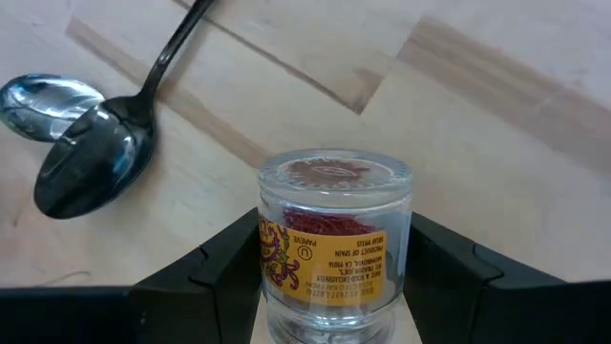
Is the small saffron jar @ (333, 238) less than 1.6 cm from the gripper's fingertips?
No

